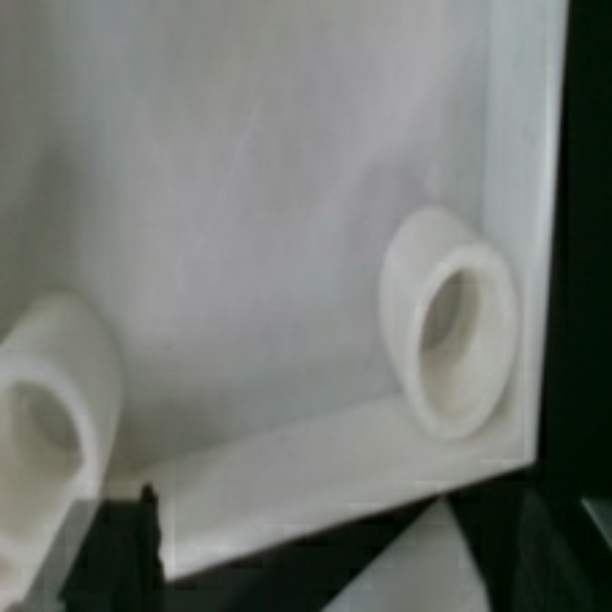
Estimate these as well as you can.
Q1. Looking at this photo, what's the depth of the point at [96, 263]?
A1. Around 12.7cm.

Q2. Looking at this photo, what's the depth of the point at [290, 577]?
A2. Around 15.8cm.

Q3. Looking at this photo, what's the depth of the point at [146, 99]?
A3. Around 12.1cm.

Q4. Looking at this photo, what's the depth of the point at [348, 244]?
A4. Around 13.9cm.

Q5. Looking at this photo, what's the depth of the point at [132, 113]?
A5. Around 12.1cm.

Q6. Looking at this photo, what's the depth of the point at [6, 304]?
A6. Around 12.5cm.

